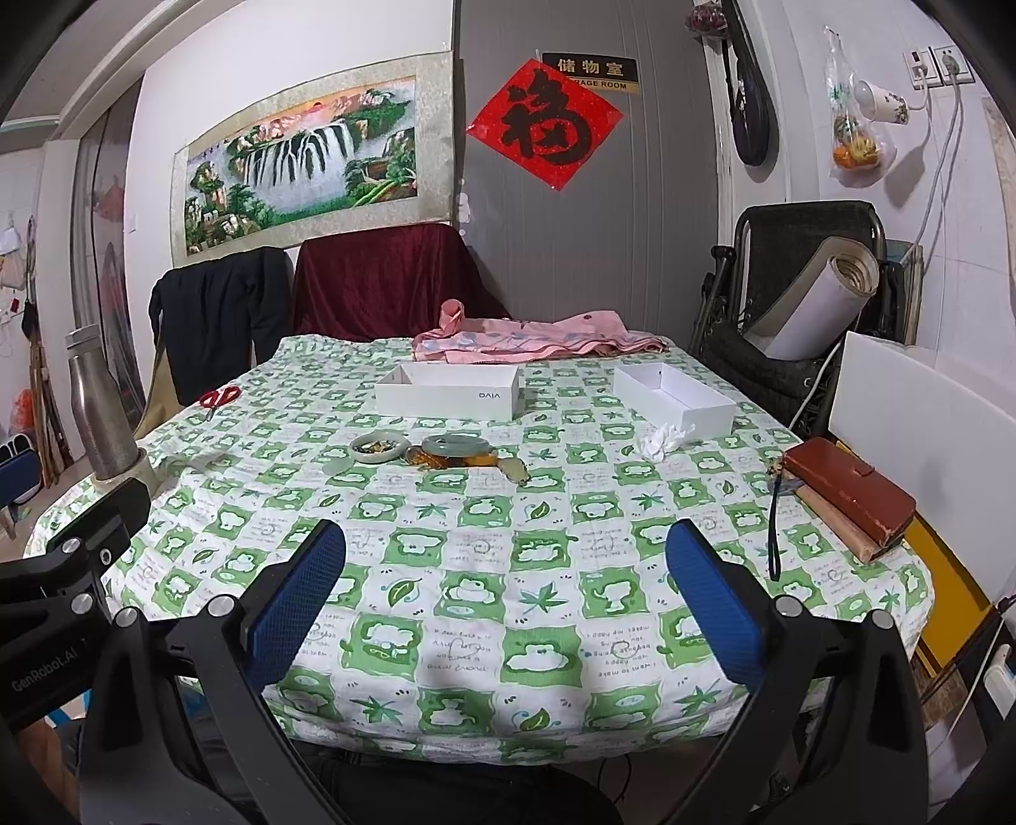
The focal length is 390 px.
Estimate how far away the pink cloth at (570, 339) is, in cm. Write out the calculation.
True size ~ 53.7 cm
Edges: (433, 330), (666, 346)
Size in the image = sqrt((666 - 433)**2 + (346 - 330)**2) = 234 px
Depth = focal length * true size / size in the image = 390 * 53.7 / 234 = 89.5 cm
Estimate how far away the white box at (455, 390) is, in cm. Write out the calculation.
True size ~ 19.2 cm
Edges: (375, 387), (519, 394)
Size in the image = sqrt((519 - 375)**2 + (394 - 387)**2) = 144 px
Depth = focal length * true size / size in the image = 390 * 19.2 / 144 = 52.0 cm
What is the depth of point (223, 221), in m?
1.004
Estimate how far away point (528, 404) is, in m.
0.549
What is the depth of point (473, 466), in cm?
39.7
